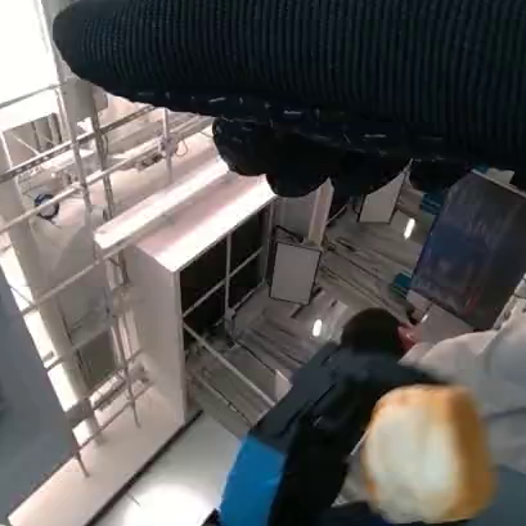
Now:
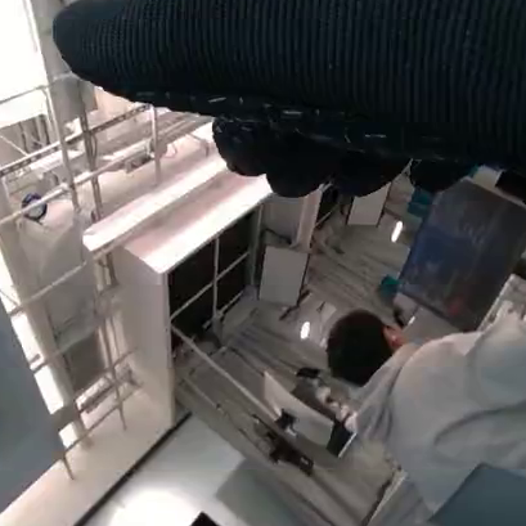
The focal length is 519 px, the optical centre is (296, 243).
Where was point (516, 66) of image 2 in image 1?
on the gripper
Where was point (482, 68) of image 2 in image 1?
on the gripper
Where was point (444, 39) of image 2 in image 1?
on the gripper
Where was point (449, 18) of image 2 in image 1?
on the gripper
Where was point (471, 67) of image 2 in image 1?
on the gripper
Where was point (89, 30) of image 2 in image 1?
on the gripper
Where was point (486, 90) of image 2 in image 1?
on the gripper
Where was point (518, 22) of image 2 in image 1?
on the gripper
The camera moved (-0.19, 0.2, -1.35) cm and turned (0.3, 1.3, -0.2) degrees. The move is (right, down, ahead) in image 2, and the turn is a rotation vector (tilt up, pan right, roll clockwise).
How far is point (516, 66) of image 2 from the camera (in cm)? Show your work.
Match in image 1: it moves with the camera, so can't triangulate
Depth by eye ≈ 5.5 cm
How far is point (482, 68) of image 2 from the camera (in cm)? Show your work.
Match in image 1: it moves with the camera, so can't triangulate
Depth by eye ≈ 5.7 cm
